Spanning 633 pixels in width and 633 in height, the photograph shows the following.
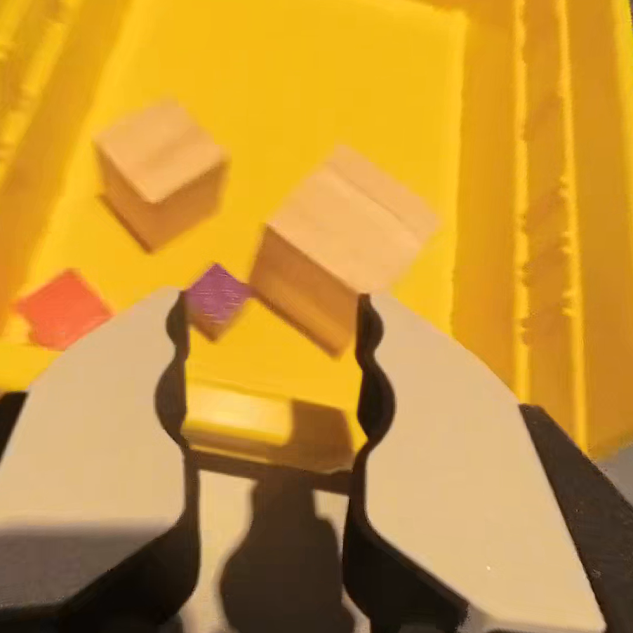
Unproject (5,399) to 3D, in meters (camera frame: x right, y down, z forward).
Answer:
(-0.049, 0.013, 0.085)

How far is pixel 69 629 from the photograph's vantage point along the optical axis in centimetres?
6.0

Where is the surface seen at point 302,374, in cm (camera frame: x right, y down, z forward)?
(-0.8, 2.5, 23.9)

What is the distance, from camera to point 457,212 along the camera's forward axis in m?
0.288

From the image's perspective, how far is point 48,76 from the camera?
0.211 m

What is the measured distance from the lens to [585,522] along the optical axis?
73 mm

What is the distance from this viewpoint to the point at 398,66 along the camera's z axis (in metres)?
0.321

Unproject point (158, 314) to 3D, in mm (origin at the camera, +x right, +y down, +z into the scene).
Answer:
(-32, 0, 108)

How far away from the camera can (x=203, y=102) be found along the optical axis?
0.282m

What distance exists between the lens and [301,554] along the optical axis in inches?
8.38

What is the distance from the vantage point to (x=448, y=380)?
9.6 cm

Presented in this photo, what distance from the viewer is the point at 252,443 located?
17.8 cm
